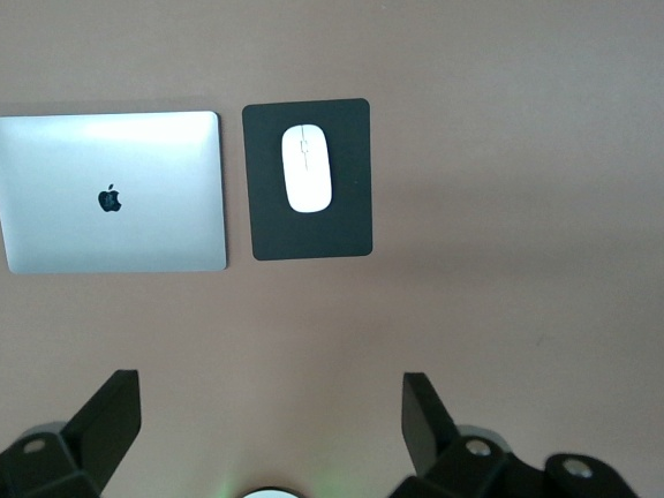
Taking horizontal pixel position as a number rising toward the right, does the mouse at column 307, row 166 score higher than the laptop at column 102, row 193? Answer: yes
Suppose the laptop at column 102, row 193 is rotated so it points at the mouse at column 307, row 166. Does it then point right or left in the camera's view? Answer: right
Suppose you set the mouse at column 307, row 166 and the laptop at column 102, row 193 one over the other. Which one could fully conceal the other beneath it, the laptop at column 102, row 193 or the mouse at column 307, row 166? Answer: the laptop
